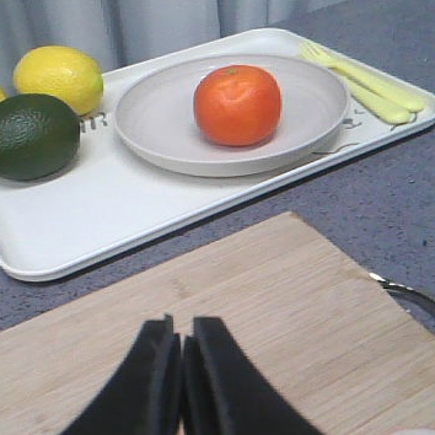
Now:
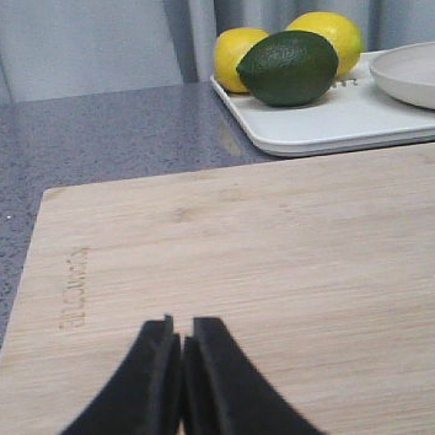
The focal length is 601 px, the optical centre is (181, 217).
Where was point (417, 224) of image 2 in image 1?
hidden
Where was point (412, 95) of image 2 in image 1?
[160, 161]
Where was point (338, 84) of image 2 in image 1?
[87, 125]
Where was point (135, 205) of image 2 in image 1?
out of view
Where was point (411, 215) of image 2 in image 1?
hidden
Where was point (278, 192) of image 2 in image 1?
[33, 390]
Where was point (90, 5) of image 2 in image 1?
out of view
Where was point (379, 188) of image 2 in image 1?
hidden
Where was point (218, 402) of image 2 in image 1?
on the gripper
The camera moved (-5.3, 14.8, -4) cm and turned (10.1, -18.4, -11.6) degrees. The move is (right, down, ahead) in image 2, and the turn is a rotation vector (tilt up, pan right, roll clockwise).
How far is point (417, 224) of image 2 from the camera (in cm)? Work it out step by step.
In image 1: hidden, so can't triangulate
Depth by eye ≈ 28.9 cm
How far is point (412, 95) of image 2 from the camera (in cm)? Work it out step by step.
In image 1: (160, 161)
Lens distortion: small
Corrected for the turn = (160, 161) rotated by (-10.1, 18.4, 11.6) degrees = (358, 284)
Shift in y = 284 - 95 = 189 px
Pixels from centre = 284 - 217 = 67 px
Depth = (focal length * move down - pixels from centre * move ahead) / shift = (601 * 14.8 - 67 * (-4)) / 189 = (8894.8 - (-268)) / 189 = 9162.8 / 189 = 48.5 cm
